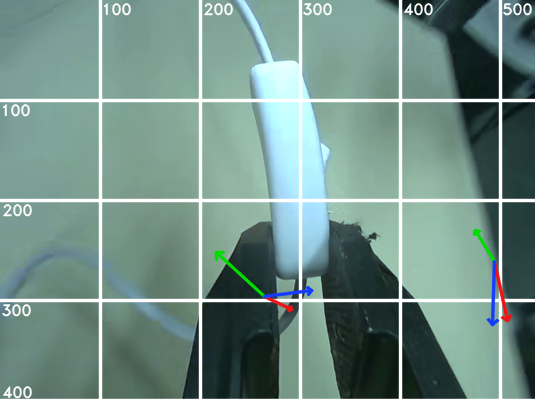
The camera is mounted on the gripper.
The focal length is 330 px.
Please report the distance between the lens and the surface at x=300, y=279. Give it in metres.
0.085
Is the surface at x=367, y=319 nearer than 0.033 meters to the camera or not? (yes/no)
No
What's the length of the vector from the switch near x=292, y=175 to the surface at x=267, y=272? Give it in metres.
0.025
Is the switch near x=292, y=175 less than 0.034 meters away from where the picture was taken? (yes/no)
No
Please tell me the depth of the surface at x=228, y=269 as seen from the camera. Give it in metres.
0.071
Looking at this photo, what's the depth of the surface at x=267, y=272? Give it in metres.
0.069
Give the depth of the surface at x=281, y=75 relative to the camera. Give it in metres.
0.084
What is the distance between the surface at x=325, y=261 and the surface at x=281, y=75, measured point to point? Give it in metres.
0.048
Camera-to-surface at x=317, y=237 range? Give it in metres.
0.080
